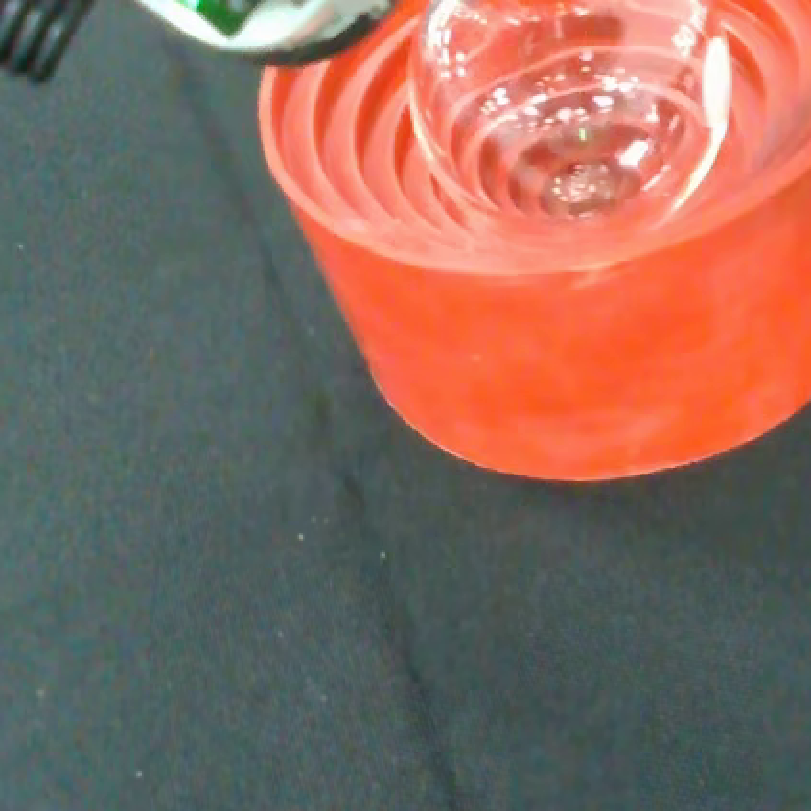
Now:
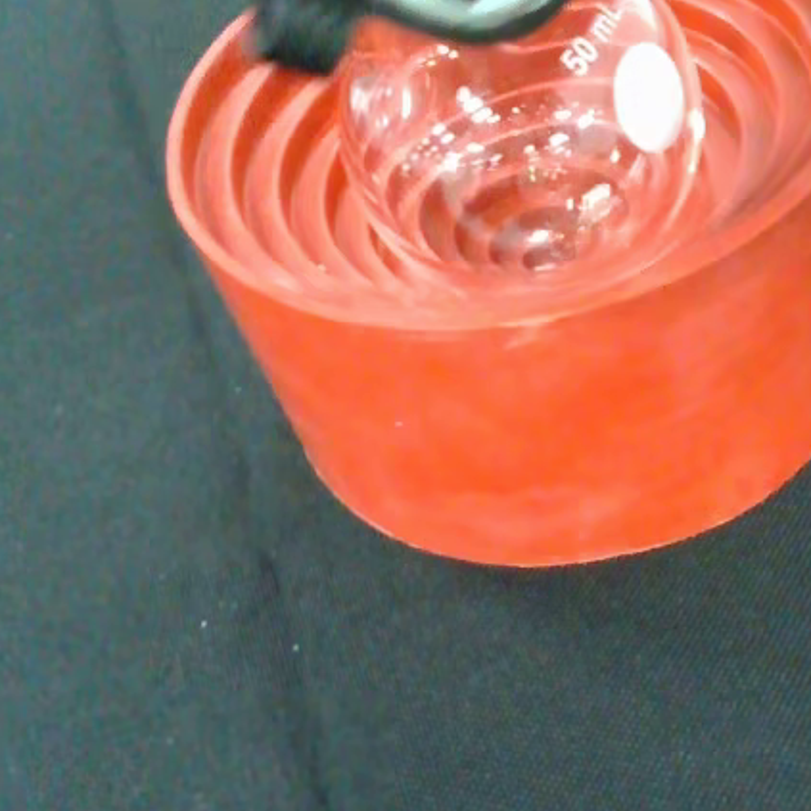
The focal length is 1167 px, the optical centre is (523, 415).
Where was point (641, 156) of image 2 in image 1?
[677, 114]
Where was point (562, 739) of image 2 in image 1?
[619, 624]
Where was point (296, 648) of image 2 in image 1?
[383, 555]
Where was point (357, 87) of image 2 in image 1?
[426, 60]
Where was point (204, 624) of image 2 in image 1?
[301, 536]
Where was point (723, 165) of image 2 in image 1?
[750, 120]
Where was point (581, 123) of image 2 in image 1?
[623, 86]
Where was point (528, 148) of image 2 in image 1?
[576, 108]
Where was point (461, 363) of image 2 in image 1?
[532, 304]
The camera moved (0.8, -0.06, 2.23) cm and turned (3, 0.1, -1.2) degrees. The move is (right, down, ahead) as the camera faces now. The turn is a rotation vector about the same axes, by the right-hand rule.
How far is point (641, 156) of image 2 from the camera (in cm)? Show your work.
Match in image 1: (677, 114)
Lens distortion: small
Corrected for the turn = (677, 114) rotated by (-3, -0.1, 1.2) degrees = (679, 182)
Parallax in x = 679 − 641 = 38 px
Pixels from centre = 679 − 523 = 156 px
Depth = (focal length × move right − pixels from centre × move ahead) / parallax = (1167 × 0.8 − 156 × 2.23) / 38 = (933.6 − 347.88) / 38 = 585.72 / 38 = 15.4 cm
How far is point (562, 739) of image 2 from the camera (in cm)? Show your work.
Match in image 1: (619, 624)
Lens distortion: small
Corrected for the turn = (619, 624) rotated by (-3, -0.1, 1.2) degrees = (613, 690)
Parallax in x = 613 − 562 = 51 px
Pixels from centre = 613 − 523 = 90 px
Depth = (focal length × move right − pixels from centre × move ahead) / parallax = (1167 × 0.8 − 90 × 2.23) / 51 = (933.6 − 200.7) / 51 = 732.9 / 51 = 14.4 cm
